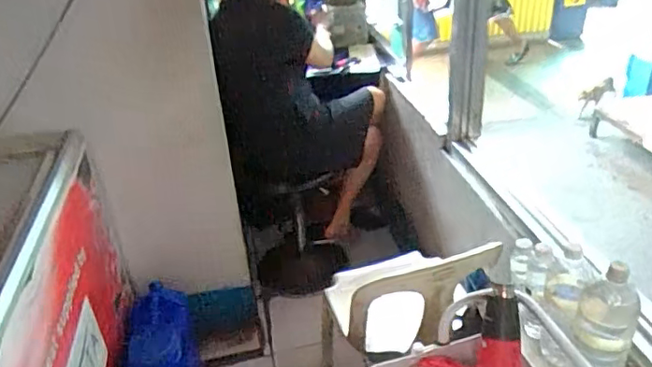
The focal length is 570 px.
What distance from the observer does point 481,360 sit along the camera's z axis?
94.6 cm

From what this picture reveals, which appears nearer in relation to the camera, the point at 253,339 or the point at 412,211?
the point at 253,339

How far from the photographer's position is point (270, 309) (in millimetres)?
2064

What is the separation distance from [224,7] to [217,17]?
0.119m

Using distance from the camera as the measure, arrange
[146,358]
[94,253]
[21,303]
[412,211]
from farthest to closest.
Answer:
[412,211] → [146,358] → [94,253] → [21,303]

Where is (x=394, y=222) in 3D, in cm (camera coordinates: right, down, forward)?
(27.8, 15.9, 230.9)

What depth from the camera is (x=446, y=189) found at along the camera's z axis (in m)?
2.037

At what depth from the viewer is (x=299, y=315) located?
2.039 meters

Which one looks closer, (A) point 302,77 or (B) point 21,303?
(B) point 21,303

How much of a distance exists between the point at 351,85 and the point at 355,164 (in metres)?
0.349

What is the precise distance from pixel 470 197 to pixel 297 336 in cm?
78.6

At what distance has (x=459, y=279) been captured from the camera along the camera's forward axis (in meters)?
1.253

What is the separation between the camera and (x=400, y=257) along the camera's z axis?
5.831 ft

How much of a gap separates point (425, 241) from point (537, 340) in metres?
1.189

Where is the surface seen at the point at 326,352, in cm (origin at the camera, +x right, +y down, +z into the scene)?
(0.1, 58.1, 195.0)

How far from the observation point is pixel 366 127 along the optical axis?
2243 mm

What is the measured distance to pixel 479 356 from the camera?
95.0 cm

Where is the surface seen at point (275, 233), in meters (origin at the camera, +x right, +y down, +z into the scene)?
(-0.231, 0.234, 2.660)

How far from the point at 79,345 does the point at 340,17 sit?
162.5 centimetres

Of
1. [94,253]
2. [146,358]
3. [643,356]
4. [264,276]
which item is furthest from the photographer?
[264,276]

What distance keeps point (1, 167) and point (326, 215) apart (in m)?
1.392

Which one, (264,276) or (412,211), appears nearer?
(412,211)

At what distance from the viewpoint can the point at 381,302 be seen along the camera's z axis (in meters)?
1.444
